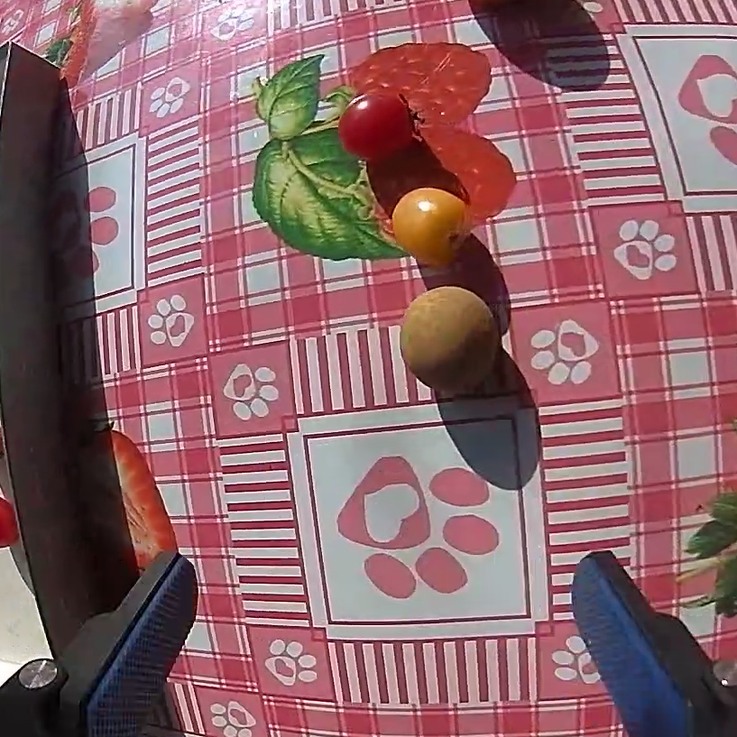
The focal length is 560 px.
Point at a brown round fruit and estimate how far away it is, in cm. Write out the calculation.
Position in the image: (449, 337)
Edges: (435, 288), (465, 396)
Apparent size = sqrt((465 - 435)^2 + (396 - 288)^2) = 112 px
True size ≈ 3.0 cm
Depth = focal length * true size / apparent size = 560 * 3.0 / 112 = 15.0 cm
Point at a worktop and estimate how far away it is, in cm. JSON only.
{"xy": [711, 301], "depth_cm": 14.2}
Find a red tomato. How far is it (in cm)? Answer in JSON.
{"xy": [376, 125], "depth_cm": 14.8}
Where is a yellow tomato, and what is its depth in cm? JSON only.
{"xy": [429, 223], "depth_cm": 14.4}
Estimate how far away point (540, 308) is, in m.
0.15
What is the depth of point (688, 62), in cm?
13.8
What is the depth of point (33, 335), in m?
0.18
